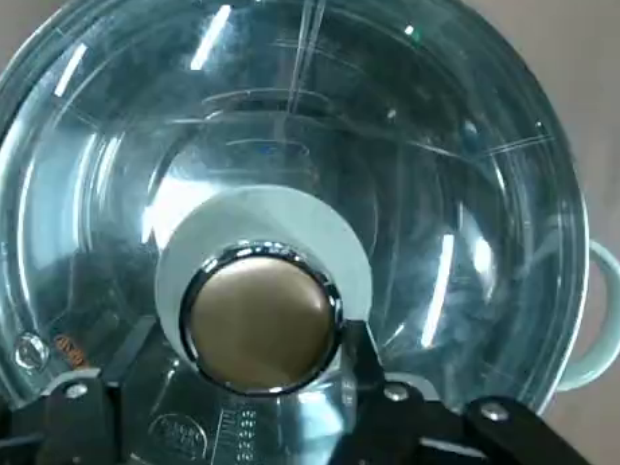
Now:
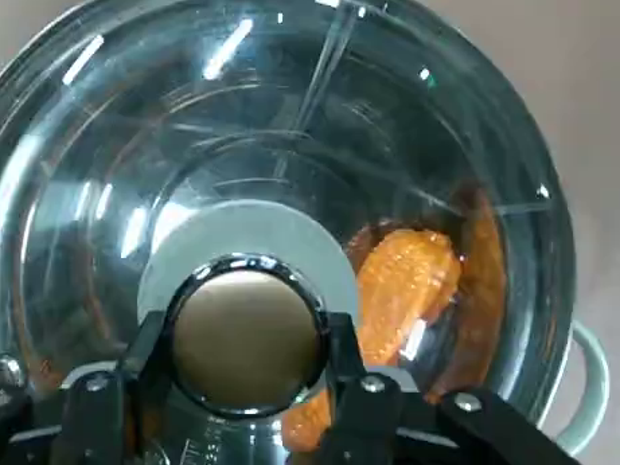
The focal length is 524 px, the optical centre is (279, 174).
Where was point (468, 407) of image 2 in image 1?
on the gripper
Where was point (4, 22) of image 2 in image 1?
out of view
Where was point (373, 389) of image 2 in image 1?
on the gripper
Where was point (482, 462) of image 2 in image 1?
on the gripper
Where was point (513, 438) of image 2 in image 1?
on the gripper
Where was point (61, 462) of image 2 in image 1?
on the gripper
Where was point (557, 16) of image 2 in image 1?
out of view
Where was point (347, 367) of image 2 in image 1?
on the gripper
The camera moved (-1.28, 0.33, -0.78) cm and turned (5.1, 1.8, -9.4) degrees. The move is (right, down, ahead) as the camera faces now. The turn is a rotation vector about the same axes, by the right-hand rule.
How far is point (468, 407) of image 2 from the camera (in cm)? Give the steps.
In image 1: it moves with the camera, so can't triangulate
Depth ≈ 9.9 cm
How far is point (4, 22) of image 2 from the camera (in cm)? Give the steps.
In image 1: out of view, so can't triangulate
Depth ≈ 32.9 cm
